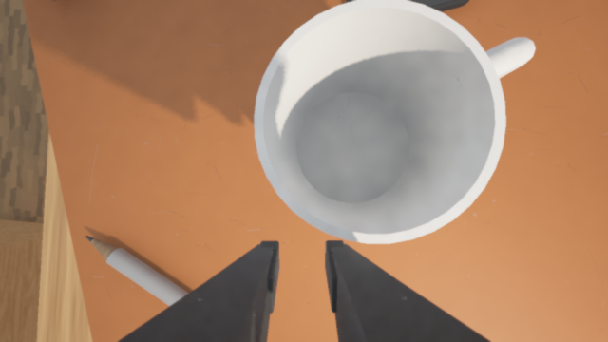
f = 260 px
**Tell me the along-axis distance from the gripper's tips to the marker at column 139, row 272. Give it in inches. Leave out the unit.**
2.5

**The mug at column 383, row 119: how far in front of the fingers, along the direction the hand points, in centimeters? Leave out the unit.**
7.6

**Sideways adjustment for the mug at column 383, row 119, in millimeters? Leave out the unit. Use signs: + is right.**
+52

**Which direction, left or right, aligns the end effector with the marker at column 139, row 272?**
left

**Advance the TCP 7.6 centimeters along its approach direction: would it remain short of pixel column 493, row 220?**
Nope.

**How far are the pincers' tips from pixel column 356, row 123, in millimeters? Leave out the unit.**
98

